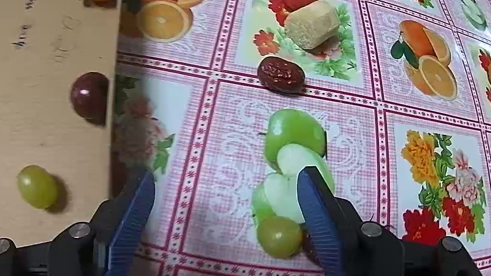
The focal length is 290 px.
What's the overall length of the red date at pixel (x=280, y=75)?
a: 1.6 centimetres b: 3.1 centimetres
b
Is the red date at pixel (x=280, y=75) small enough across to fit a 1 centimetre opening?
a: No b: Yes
a
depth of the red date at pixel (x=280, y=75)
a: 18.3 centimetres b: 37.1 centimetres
a
